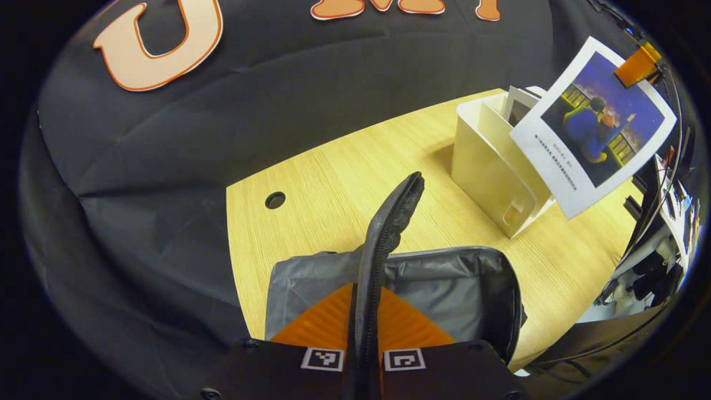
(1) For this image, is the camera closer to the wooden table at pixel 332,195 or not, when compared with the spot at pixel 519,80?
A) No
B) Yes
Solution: B
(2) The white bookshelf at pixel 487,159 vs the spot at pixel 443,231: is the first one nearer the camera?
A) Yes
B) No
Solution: A
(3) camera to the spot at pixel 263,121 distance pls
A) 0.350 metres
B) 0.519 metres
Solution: B
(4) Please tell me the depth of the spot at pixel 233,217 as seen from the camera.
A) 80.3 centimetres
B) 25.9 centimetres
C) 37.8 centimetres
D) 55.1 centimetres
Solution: D
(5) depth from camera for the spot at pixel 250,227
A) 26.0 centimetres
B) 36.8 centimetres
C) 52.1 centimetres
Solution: C
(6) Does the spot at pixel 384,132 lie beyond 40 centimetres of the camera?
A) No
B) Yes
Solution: B
